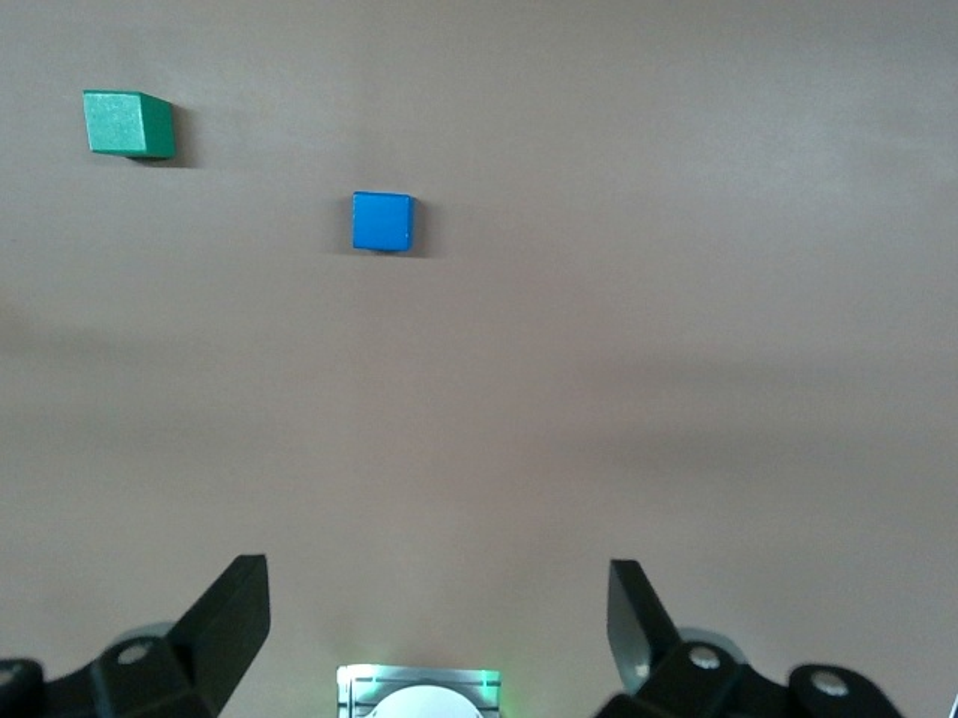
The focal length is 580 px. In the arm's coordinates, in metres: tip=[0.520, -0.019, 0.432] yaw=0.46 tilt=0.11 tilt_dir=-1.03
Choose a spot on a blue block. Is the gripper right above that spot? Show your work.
Blue block: pixel (380, 216)
Going straight down, the gripper lands at: (463, 323)
Error right in the picture ≈ -0.069 m
Error up in the picture ≈ 0.106 m
Picture right, in the arm's axes = (cos(yaw), sin(yaw)) = (cos(0.46), sin(0.46)) = (0.896, 0.444)
Picture up, in the arm's axes = (-sin(yaw), cos(yaw)) = (-0.444, 0.896)
Move = error right × picture right + error up × picture up = -0.069 × (0.896, 0.444) + 0.106 × (-0.444, 0.896) = (-0.109, 0.064) m
Target = tip + move = (0.520, -0.019) + (-0.109, 0.064) = (0.411, 0.045) m
Length of the move = √((-0.109)² + 0.064²) = 0.126 m
Lined up (within 0.02 m)? 0.126 ≥ 0.02, so no
